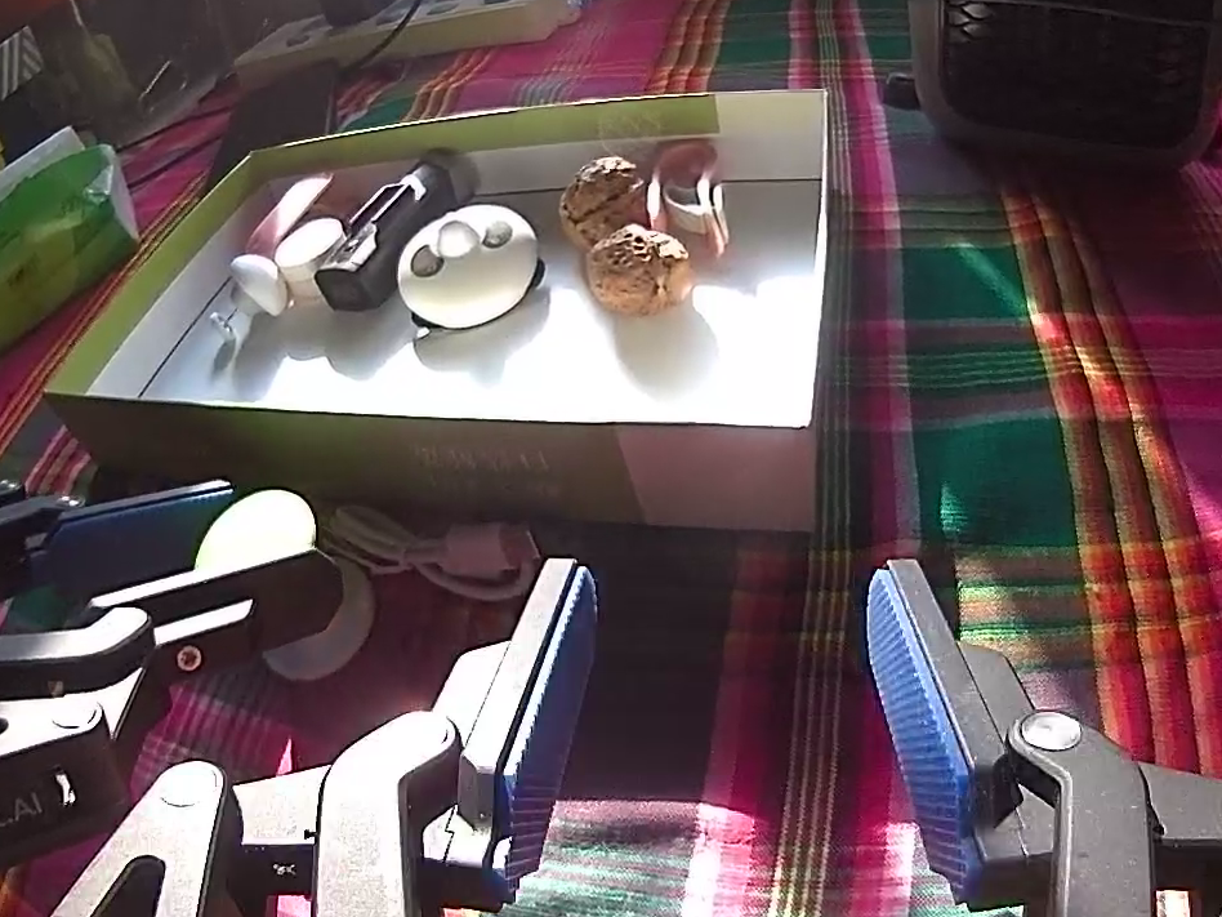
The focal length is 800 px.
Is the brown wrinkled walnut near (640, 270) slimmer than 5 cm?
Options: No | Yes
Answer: Yes
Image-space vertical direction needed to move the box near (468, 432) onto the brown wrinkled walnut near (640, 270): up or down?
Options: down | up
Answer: up
